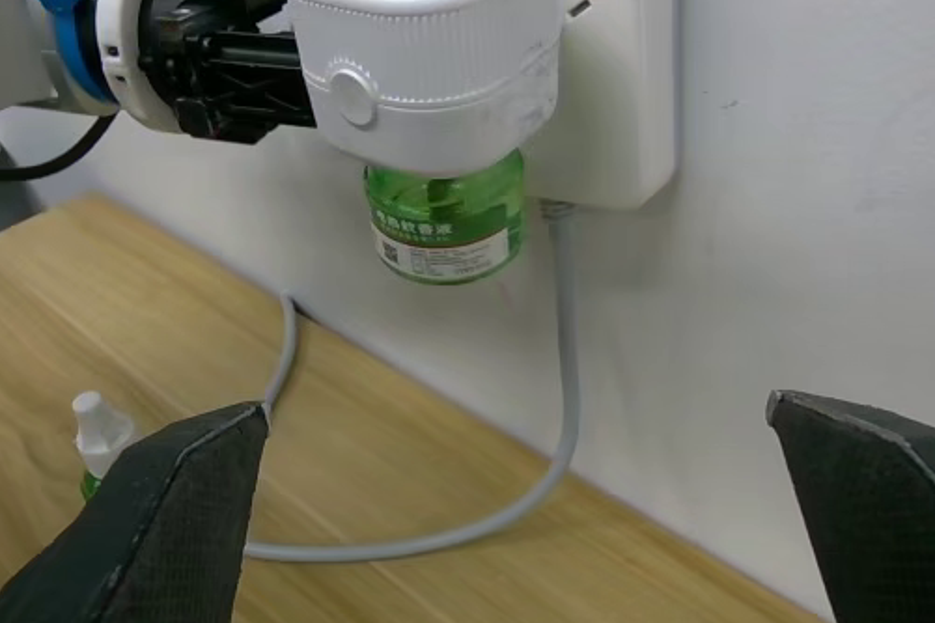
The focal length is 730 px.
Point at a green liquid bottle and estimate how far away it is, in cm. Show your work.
Position in the image: (452, 232)
Endpoints: (375, 231), (523, 214)
Size in pixels = sqrt((523 - 375)**2 + (231 - 214)**2) = 149 px
True size ~ 4.3 cm
Depth = focal length * true size / size in pixels = 730 * 4.3 / 149 = 21.1 cm
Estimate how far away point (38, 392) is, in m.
0.49
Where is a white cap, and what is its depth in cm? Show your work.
Position in the image: (109, 439)
Endpoints: (78, 451), (113, 409)
Size in pixels = sqrt((113 - 78)**2 + (451 - 409)**2) = 55 px
True size ~ 2.6 cm
Depth = focal length * true size / size in pixels = 730 * 2.6 / 55 = 34.5 cm
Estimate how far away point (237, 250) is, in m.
0.56
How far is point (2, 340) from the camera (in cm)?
53.7
